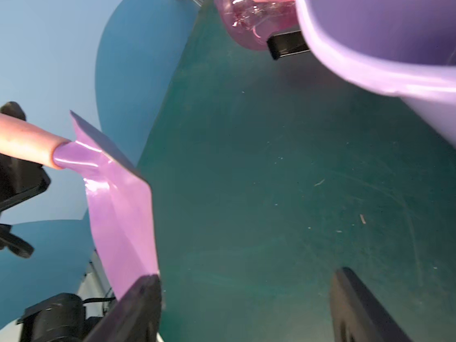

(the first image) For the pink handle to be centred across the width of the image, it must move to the right.
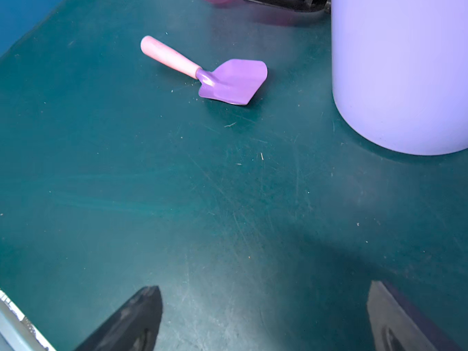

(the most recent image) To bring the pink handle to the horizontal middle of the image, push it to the right.
